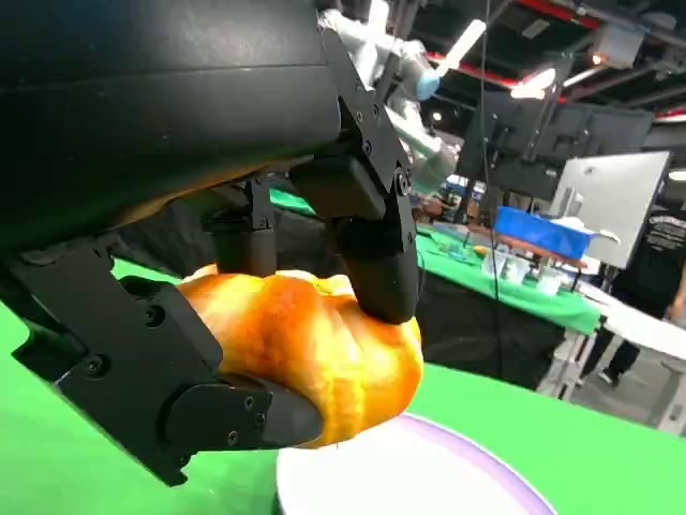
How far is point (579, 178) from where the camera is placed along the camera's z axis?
1.57 m

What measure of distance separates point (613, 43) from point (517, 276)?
14.220ft

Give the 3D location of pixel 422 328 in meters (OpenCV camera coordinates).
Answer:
(0.176, 0.167, 1.008)

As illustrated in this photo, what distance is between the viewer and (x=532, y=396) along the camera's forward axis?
563mm

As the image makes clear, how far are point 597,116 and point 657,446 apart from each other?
2064mm

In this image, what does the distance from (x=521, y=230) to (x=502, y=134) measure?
1.57 m

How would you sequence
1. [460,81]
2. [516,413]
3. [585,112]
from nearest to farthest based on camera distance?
[516,413] → [585,112] → [460,81]

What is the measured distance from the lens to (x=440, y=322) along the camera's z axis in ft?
3.29

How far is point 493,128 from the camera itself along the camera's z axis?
246.3 cm

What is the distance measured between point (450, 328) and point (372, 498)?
75.9 cm

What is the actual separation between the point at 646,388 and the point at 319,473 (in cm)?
395.9

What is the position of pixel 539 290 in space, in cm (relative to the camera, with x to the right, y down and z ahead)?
(46.4, 7.6, 102.3)

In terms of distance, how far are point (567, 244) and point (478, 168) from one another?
1543 millimetres

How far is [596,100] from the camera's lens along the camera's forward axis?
585.1cm

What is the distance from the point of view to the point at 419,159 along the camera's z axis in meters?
1.68

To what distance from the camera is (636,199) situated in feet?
4.10

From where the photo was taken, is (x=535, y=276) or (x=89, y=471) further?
(x=535, y=276)

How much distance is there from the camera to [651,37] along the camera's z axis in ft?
13.42

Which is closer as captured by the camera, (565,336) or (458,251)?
(565,336)

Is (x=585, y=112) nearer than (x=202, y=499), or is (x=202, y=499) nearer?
(x=202, y=499)

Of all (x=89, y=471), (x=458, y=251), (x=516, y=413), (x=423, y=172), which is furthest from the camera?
(x=423, y=172)

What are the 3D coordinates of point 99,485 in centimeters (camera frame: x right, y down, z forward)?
(-13.6, 12.4, 22.8)

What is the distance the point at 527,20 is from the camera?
4597 millimetres
